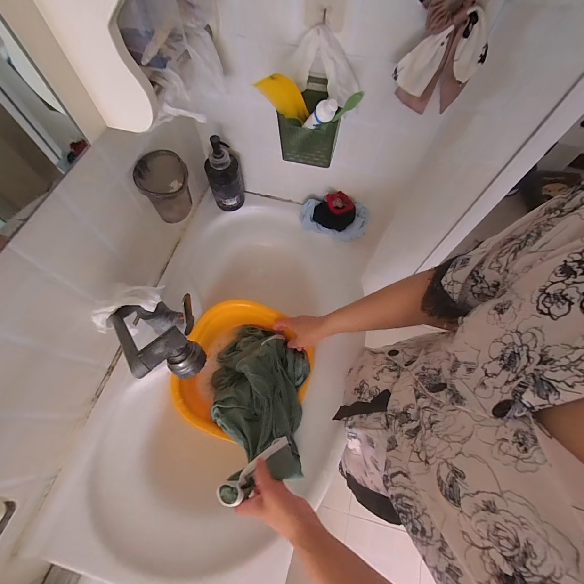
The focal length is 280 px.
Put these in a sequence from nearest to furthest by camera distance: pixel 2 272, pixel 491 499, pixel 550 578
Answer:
pixel 550 578 → pixel 491 499 → pixel 2 272

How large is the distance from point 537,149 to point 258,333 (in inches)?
29.14

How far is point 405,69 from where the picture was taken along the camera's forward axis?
414 mm

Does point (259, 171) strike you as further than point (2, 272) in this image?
Yes

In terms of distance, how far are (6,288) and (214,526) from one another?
50.7 centimetres

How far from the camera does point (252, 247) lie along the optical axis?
776 mm

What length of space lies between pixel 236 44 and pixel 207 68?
9.3 cm

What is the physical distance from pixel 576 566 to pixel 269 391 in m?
0.49

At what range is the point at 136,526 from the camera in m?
0.48

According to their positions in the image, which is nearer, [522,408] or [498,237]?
[522,408]

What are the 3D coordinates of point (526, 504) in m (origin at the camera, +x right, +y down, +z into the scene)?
(0.148, 0.134, 0.176)

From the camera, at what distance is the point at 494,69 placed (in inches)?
25.71

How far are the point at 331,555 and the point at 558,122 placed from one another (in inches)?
32.62

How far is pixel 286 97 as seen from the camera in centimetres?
42.6

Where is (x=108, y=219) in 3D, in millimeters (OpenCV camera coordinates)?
(-304, -120, 461)

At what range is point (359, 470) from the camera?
0.56 m

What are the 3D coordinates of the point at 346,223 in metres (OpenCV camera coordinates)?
(0.136, -0.171, 0.689)

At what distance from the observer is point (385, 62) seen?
1.516ft

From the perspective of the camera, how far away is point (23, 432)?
40.5cm

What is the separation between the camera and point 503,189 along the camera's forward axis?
0.71 metres

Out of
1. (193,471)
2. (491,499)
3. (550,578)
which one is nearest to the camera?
(550,578)

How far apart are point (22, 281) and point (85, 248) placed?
104 millimetres

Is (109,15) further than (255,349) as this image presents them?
No
